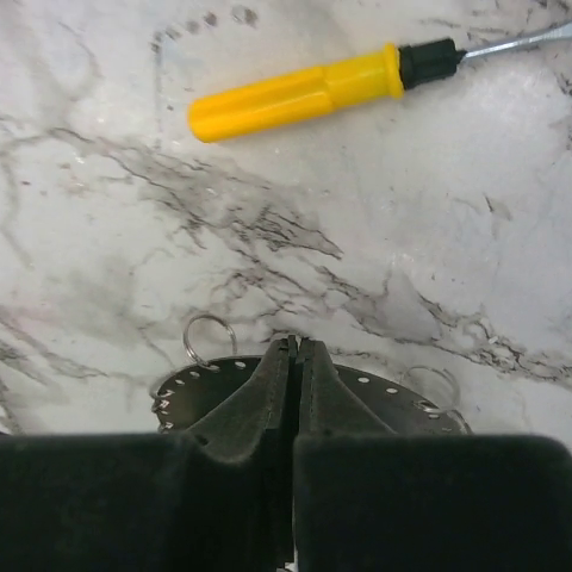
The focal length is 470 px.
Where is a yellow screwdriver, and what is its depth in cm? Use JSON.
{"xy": [306, 94], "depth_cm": 16.4}
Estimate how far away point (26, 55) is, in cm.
18.8
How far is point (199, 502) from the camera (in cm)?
4.1
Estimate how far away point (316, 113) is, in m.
0.168
